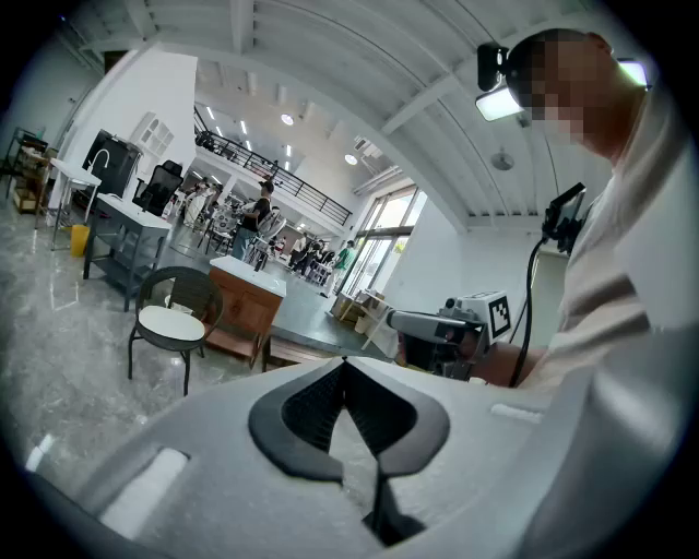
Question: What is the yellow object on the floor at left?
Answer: A bucket or bin.

Question: From where this photo was taken, how far away is the chair seen at (202, 296) in millimetres? Just the number.
Answer: 917

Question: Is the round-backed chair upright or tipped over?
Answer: The chair is standing upright.

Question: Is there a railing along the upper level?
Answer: Yes, a dark railing.

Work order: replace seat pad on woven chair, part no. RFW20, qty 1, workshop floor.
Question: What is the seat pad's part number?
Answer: RFW20

